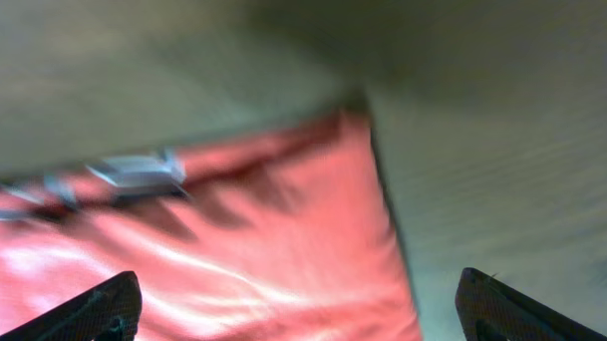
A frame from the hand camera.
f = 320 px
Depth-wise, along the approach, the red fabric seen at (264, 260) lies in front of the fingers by 8.2 cm.
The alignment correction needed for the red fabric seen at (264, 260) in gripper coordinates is 1.9 cm to the left and 5.3 cm down.
